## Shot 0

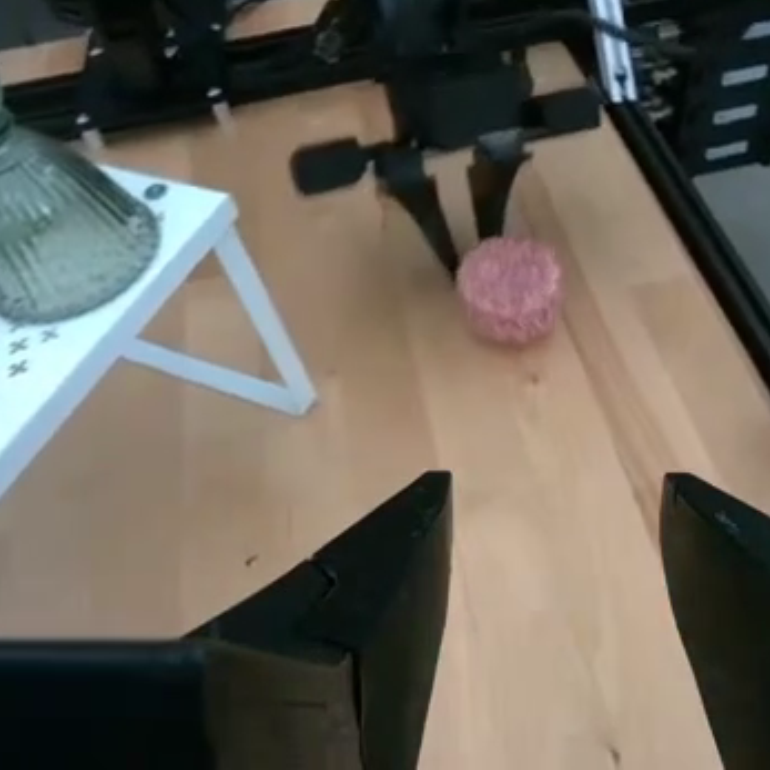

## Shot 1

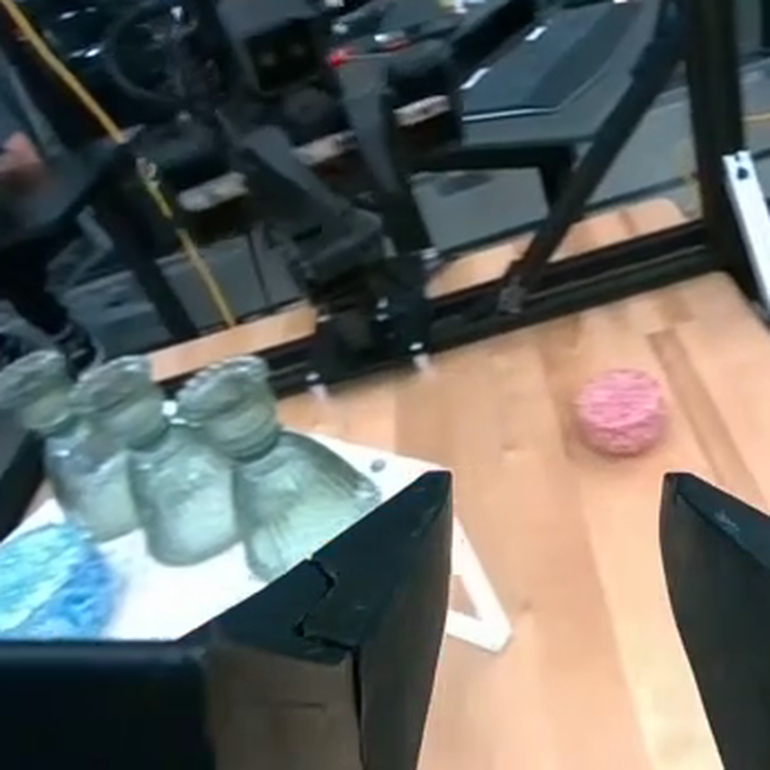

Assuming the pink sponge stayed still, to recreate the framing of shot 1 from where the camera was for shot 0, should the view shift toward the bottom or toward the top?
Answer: toward the top
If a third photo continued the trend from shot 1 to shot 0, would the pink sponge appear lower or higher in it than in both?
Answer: higher
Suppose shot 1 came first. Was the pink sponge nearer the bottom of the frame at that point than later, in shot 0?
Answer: yes
